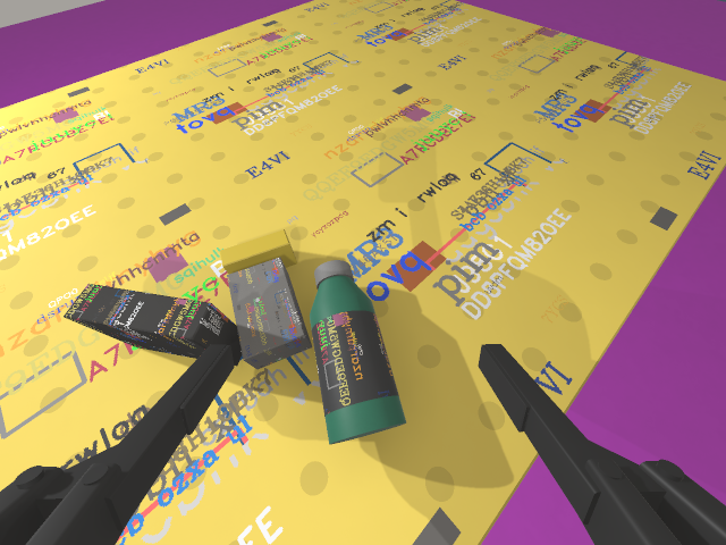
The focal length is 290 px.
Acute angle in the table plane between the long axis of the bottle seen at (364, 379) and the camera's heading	11 deg
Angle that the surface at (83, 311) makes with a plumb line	90 deg
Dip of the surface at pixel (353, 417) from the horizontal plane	15 deg
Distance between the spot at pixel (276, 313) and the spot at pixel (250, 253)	6.0 cm
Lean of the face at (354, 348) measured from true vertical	83 deg
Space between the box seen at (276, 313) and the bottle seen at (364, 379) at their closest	0.4 cm
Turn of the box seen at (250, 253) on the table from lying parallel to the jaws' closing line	23 deg
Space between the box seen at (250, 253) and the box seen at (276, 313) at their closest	0.7 cm
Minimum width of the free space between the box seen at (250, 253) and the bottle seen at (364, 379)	3.4 cm
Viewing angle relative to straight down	31 deg
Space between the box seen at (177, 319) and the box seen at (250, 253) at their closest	4.3 cm
